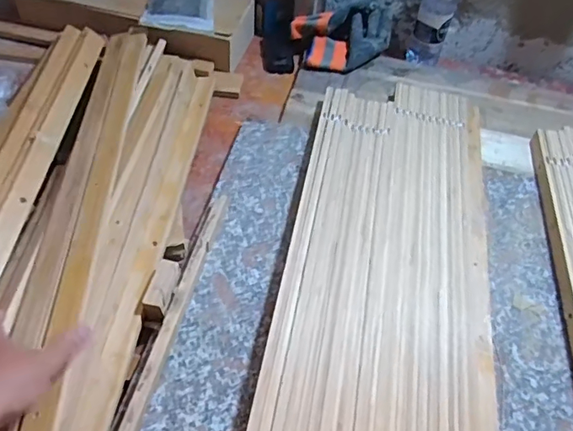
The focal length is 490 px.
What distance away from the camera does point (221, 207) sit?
0.65m

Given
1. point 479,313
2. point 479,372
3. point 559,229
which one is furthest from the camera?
point 559,229

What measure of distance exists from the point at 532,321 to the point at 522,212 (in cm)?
17.7

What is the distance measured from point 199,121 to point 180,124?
0.104 ft

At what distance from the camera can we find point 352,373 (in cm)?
48.4

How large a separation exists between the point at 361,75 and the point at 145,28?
370 mm

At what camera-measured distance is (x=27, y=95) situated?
2.425 ft

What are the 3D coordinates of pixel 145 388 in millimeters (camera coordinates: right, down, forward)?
(-137, 169, 476)

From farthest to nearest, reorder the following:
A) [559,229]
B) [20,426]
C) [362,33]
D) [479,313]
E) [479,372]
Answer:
[362,33], [559,229], [479,313], [479,372], [20,426]

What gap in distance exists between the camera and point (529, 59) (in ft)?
3.04

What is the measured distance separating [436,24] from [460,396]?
2.167 feet

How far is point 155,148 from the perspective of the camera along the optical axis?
67.9 cm

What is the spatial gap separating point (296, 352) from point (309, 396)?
49mm

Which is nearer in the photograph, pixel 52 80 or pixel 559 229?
pixel 559 229

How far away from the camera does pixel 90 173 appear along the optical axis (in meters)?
0.61

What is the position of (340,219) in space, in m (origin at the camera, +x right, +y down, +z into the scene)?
(0.069, 0.006, 0.616)

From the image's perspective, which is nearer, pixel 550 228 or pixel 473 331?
pixel 473 331

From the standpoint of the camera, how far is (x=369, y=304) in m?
0.54

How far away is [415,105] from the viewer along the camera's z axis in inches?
31.13

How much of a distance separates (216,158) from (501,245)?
17.08 inches

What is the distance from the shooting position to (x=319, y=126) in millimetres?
742

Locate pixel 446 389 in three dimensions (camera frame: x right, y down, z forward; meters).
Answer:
(0.166, 0.181, 0.485)

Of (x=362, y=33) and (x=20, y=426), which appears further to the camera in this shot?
(x=362, y=33)
